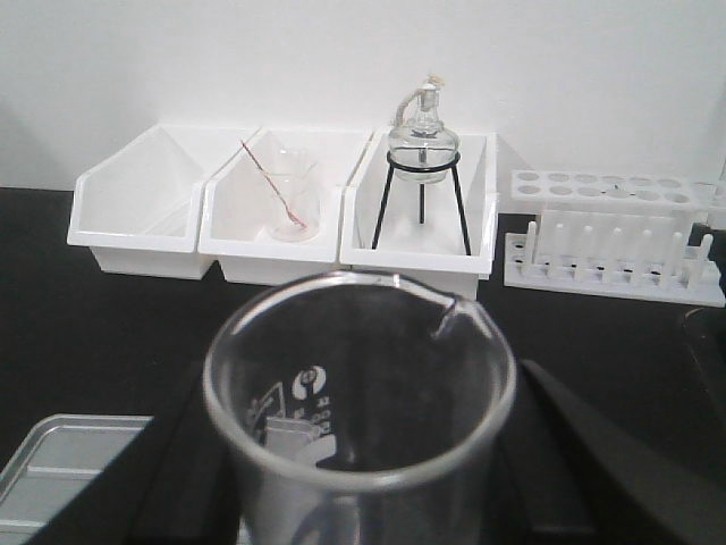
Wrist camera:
Tell me the distance between point (x=18, y=184) and the silver tray @ (x=58, y=464). Answer "missing" if you can't see it. 626 mm.
What's the camera depth reading for point (x=27, y=43)? 768 mm.
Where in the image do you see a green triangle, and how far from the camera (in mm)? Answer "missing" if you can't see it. missing
